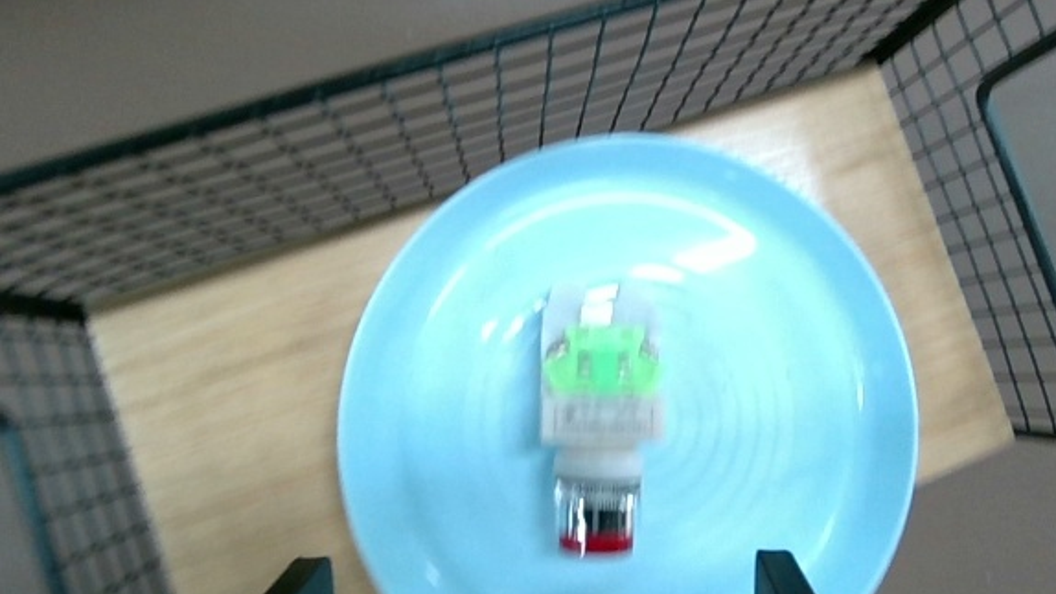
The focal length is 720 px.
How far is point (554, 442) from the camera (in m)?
0.214
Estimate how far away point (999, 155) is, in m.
0.232
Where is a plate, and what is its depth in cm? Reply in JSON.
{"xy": [773, 458], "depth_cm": 24.7}
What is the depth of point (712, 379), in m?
0.248
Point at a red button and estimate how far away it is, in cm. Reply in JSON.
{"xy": [598, 412], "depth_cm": 21.4}
